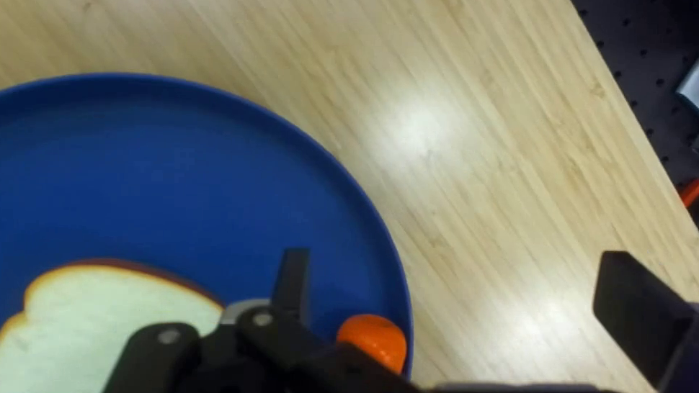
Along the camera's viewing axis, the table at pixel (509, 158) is 0.264 metres out.
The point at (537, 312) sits 0.281 metres from the camera.
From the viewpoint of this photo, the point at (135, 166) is 0.228 metres away.
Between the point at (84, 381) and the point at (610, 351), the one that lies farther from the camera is the point at (610, 351).
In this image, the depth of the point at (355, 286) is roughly 0.253 metres.
